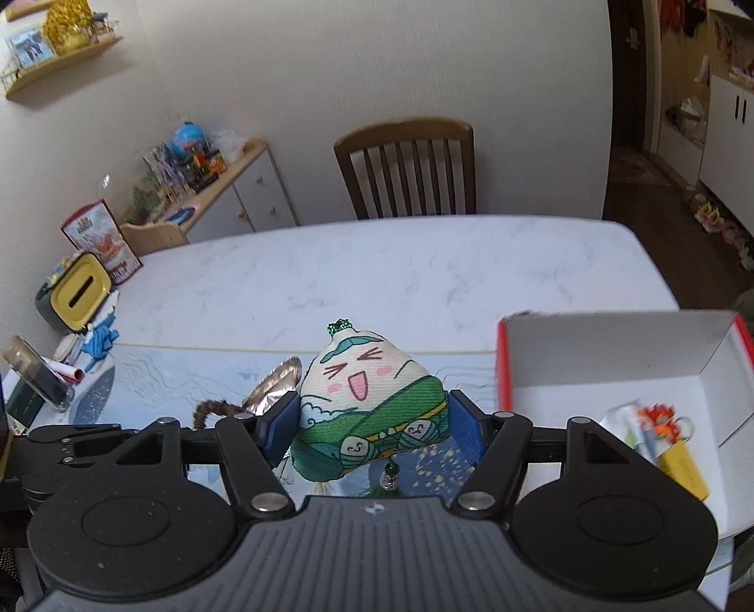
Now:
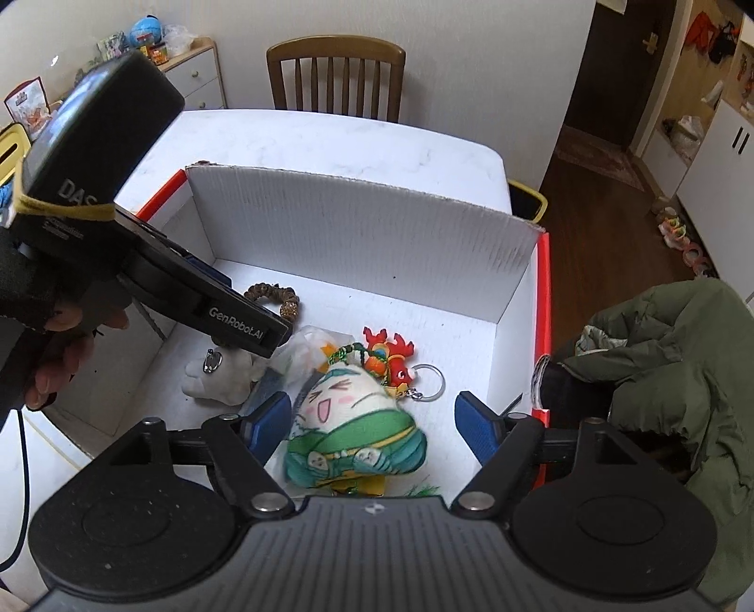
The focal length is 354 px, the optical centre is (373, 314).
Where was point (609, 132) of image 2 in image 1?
[622, 139]
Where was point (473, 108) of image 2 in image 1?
[533, 165]
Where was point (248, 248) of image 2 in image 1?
[541, 375]
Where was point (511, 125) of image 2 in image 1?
[568, 173]
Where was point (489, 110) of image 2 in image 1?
[547, 164]
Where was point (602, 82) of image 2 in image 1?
hidden
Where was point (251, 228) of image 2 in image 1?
[553, 359]
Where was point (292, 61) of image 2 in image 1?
[361, 152]
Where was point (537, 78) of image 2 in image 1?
[581, 123]
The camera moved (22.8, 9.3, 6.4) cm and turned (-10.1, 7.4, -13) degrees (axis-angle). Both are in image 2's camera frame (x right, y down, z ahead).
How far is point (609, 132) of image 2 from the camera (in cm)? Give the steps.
In image 1: (622, 139)
Lens distortion: too large to triangulate
Estimated depth: about 204.4 cm
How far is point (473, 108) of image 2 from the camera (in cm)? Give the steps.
In image 1: (533, 165)
Lens distortion: too large to triangulate
Estimated depth: about 100.9 cm
